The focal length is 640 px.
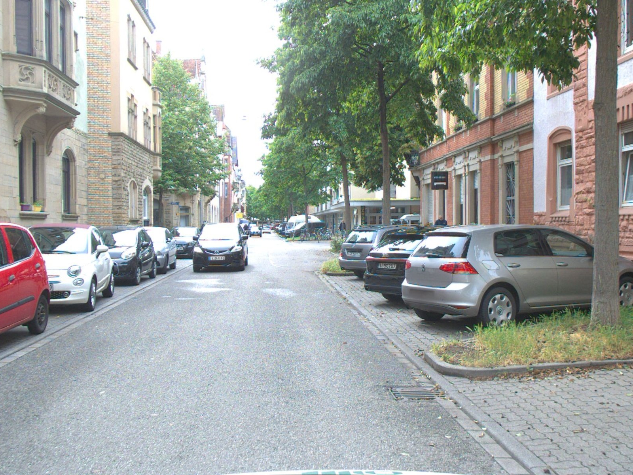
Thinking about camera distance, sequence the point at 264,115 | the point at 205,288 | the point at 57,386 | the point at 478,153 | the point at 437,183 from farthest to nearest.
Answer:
the point at 264,115
the point at 437,183
the point at 478,153
the point at 205,288
the point at 57,386

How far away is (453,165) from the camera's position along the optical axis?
28.2m

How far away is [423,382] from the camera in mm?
6503

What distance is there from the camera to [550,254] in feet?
30.9

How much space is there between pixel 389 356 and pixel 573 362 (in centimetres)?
210

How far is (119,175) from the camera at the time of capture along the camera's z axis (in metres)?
29.0

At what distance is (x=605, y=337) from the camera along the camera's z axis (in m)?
7.22

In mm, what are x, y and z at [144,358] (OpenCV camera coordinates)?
(-2011, 1340, 7478)

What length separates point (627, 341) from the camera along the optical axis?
712cm

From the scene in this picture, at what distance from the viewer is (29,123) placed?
17175 mm

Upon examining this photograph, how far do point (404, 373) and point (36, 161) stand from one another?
14952 millimetres

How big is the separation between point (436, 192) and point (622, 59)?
24.0 metres

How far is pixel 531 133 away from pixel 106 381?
56.7 feet

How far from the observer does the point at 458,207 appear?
2811 centimetres

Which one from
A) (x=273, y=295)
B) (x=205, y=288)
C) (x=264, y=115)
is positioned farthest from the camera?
(x=264, y=115)

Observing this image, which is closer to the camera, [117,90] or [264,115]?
[117,90]

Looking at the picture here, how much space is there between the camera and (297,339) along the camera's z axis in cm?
881

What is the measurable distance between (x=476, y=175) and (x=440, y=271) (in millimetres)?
17709

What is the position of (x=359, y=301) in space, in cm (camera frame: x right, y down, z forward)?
(88, 124, 1305)

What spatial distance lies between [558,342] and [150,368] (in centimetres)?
448

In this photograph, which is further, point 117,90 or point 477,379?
point 117,90

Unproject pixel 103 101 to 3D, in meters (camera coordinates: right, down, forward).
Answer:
(-9.63, -5.89, 28.93)

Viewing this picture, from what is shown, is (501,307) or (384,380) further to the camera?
(501,307)
